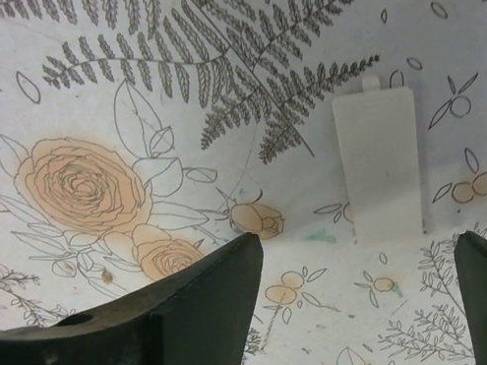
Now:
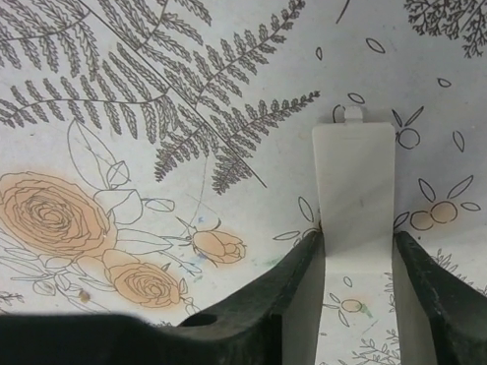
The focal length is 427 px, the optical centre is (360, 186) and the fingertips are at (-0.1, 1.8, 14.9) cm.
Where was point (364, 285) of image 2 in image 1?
[398, 261]
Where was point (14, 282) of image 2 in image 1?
[32, 262]
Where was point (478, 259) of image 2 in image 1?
out of view
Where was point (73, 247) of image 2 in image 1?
[102, 222]
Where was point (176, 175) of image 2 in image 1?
[223, 142]
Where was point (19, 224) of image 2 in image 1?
[47, 196]
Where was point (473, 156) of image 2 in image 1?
out of view
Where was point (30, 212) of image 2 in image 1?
[61, 183]
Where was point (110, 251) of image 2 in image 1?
[141, 226]
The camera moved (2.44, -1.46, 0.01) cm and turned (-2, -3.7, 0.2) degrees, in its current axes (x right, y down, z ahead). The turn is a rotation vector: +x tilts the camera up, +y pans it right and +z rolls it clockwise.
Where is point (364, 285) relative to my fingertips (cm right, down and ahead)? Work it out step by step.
Match in image 1: (398, 261)
Lens distortion: small
Corrected for the turn = (398, 261) rotated by (2, 3.7, -0.2) degrees = (426, 246)
Shift in x = 426 − 364 = 62 px
Pixels from centre = 426 − 360 = 66 px
Depth = (focal length × move right − pixels from centre × move ahead) ÷ shift = (427 × 2.44 − 66 × 0.01) ÷ 62 = (1041.88 − 0.66) ÷ 62 = 1041.22 ÷ 62 = 16.8 cm
Right of the camera = (x − centre x) × depth ÷ focal length = (364 − 360) × 16.8 ÷ 427 = 0.2 cm
Down from the camera = (y − centre y) × depth ÷ focal length = (285 − 186) × 16.8 ÷ 427 = 3.9 cm
From the fingertips = (right, down, depth) − fingertips = (0.2, 3.9, 16.8) − (-0.1, 1.8, 14.9) = (0.3, 2.1, 1.9) cm
Would closing now pinch that exact spot? no
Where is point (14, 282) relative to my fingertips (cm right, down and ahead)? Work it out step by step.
Match in image 1: (32, 262)
Lens distortion: small
Corrected for the turn = (32, 262) rotated by (2, 3.7, -0.2) degrees = (76, 245)
Shift in x = 76 − 14 = 62 px
Pixels from centre = 76 − 360 = -284 px
Depth = (focal length × move right − pixels from centre × move ahead) ÷ shift = (427 × 2.44 − (-284) × 0.01) ÷ 62 = (1041.88 − (-2.84)) ÷ 62 = 1044.72 ÷ 62 = 16.9 cm
Right of the camera ≈ -13.9 cm
Down from the camera ≈ 3.8 cm
From the fingertips = (right, down, depth) − fingertips = (-13.9, 3.8, 16.9) − (-0.1, 1.8, 14.9) = (-13.8, 2.0, 2.0) cm
Would closing now pinch that exact spot? no
